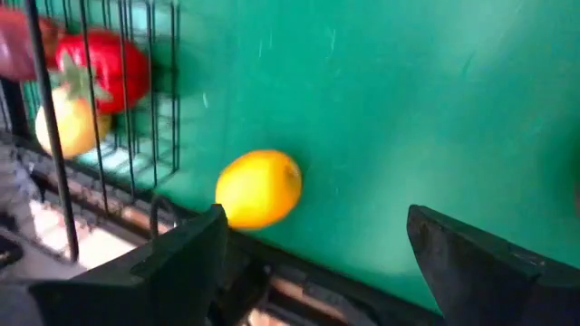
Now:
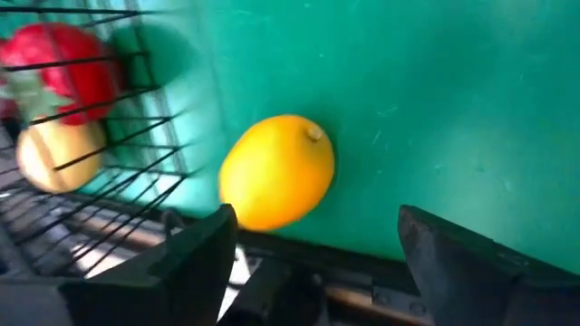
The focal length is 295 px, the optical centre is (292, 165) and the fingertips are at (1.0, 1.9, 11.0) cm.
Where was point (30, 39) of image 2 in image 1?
[94, 43]
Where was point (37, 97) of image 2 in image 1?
[81, 84]
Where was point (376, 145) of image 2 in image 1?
[330, 185]
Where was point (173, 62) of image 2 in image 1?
[193, 82]
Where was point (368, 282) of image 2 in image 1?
[303, 276]
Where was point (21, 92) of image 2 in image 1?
[70, 78]
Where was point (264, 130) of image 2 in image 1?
[259, 161]
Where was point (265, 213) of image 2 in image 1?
[246, 218]
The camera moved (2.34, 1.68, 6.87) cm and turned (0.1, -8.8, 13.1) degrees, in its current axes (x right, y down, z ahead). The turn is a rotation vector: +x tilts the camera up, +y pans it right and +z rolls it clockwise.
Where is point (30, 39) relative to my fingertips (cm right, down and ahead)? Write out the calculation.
Match in image 1: (94, 43)
Lens distortion: small
Corrected for the turn = (94, 43) rotated by (-0.1, 8.8, -13.1) degrees = (134, 93)
Parallax in x = 134 − 30 = 104 px
Pixels from centre = 134 − 292 = -158 px
Depth = (focal length × move right − pixels from centre × move ahead) / parallax = (295 × 2.34 − (-158) × 6.87) / 104 = (690.3 − (-1085.46)) / 104 = 1775.76 / 104 = 17.1 cm
Right of the camera ≈ -15.4 cm
Down from the camera ≈ -7.4 cm
Offset = (right, down, depth) − fingertips = (-15.4, -7.4, 17.1) − (1.0, 1.9, 11.0) = (-16.4, -9.3, 6.1) cm
Is that point where the fingertips would close? no
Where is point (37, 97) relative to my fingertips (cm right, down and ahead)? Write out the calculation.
Match in image 1: (81, 84)
Lens distortion: small
Corrected for the turn = (81, 84) rotated by (-0.1, 8.8, -13.1) degrees = (132, 132)
Parallax in x = 132 − 37 = 95 px
Pixels from centre = 132 − 292 = -160 px
Depth = (focal length × move right − pixels from centre × move ahead) / parallax = (295 × 2.34 − (-160) × 6.87) / 95 = (690.3 − (-1099.2)) / 95 = 1789.5 / 95 = 18.8 cm
Right of the camera ≈ -16.5 cm
Down from the camera ≈ -4.4 cm
Offset = (right, down, depth) − fingertips = (-16.5, -4.4, 18.8) − (1.0, 1.9, 11.0) = (-17.5, -6.3, 7.8) cm
Is that point where the fingertips would close? no
